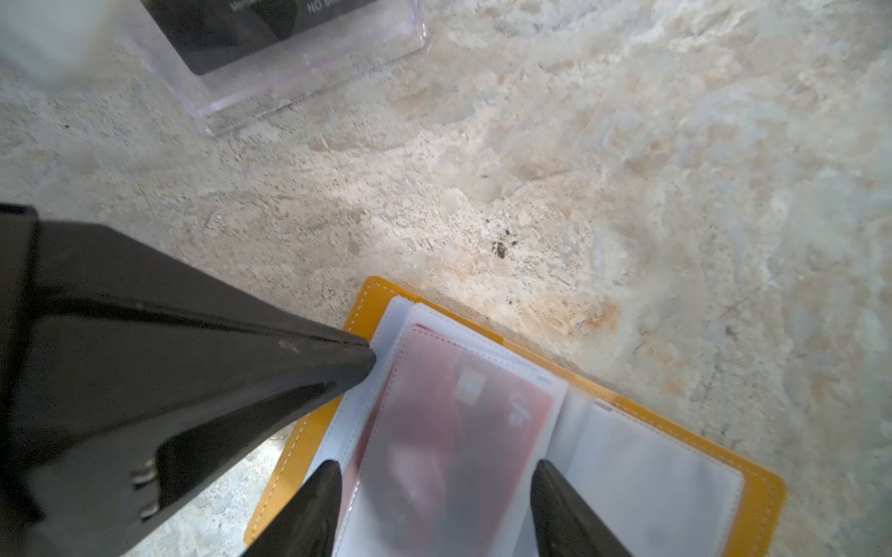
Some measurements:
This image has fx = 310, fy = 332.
in gripper frame, up/down to the red card near (435,385), in inches? Use a full sentence.
Seen from the wrist camera, the red card near (435,385) sits off the gripper axis vertically, at 0.5 in up.
Estimate how far from the lens the red card near (435,385) is. Give it in inches. Use a full sentence.
The estimated depth of the red card near (435,385) from the camera is 4.4 in.
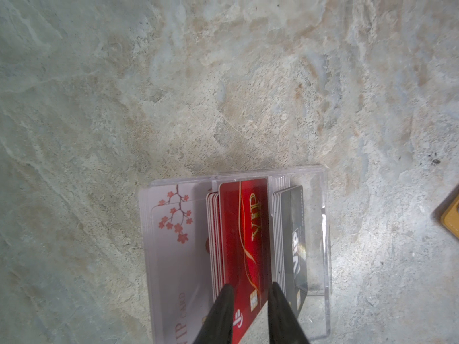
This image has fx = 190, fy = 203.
in gripper frame, up/down to the red gold-lettered VIP card near (243,226), in inches? Use a full sentence.
Seen from the wrist camera, the red gold-lettered VIP card near (243,226) sits off the gripper axis vertically, at 0.4 in up.
Estimate how far from the lens the red gold-lettered VIP card near (243,226) is. Give it in inches. Use a full sentence.
The estimated depth of the red gold-lettered VIP card near (243,226) from the camera is 4.7 in.
